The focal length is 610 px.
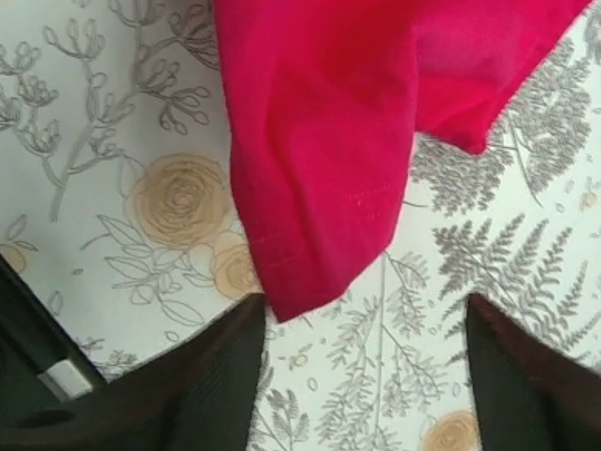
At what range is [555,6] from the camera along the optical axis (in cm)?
25.4

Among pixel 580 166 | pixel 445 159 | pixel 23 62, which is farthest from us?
pixel 580 166

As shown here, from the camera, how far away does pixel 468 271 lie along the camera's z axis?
12.10 inches

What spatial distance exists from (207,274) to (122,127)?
6.9 centimetres

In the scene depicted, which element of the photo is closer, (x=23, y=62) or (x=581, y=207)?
(x=23, y=62)

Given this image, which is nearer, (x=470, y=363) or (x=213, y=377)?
(x=213, y=377)

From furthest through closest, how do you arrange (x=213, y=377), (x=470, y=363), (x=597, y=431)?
1. (x=470, y=363)
2. (x=213, y=377)
3. (x=597, y=431)

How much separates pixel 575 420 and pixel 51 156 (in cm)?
20.0

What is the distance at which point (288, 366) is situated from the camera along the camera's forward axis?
28.9 cm

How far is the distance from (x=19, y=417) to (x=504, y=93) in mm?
234

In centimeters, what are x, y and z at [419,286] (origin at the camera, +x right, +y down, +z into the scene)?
(6.0, 3.1, 29.9)

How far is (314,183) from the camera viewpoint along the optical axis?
0.149m

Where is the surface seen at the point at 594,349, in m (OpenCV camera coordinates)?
(0.186, 0.079, 0.366)

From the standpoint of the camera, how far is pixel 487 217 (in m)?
0.298

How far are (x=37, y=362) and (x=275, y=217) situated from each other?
0.151 meters

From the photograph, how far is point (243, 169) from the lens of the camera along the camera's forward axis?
14.4cm

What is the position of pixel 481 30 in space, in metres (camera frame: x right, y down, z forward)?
(0.068, -0.074, 0.222)

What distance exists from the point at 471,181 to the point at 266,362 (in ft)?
0.426

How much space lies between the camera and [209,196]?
0.810ft

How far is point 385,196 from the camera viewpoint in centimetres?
16.7

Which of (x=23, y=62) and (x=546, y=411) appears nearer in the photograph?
(x=546, y=411)

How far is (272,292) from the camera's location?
14.9cm

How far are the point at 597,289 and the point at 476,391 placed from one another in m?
0.255
